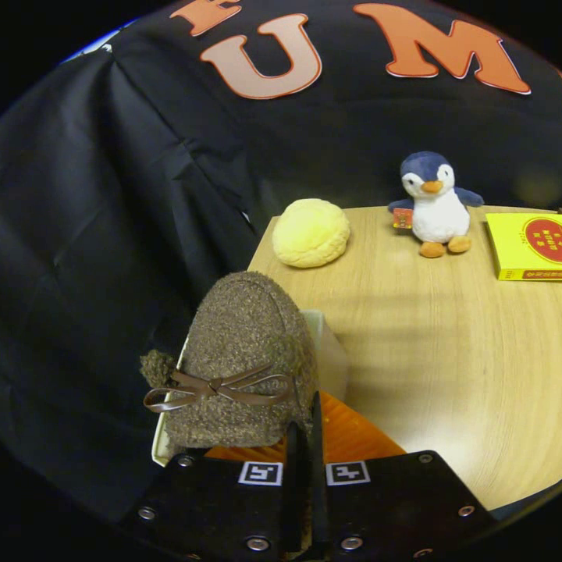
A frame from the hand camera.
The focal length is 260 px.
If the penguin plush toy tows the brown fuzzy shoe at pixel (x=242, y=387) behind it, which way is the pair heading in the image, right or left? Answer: right
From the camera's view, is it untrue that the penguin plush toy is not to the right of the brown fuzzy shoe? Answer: yes
